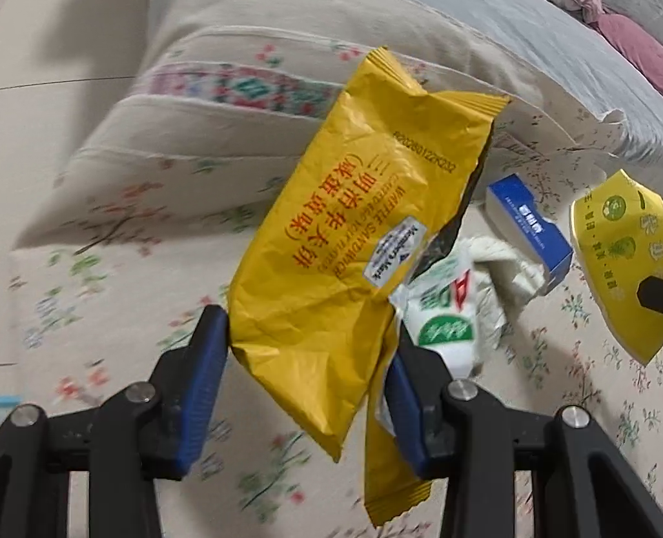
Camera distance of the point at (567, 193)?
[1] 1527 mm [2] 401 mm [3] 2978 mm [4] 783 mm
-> 2
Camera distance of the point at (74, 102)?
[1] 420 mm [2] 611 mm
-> 2
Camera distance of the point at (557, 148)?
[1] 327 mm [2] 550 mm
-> 1
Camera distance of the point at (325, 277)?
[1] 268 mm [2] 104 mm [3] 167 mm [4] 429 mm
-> 2
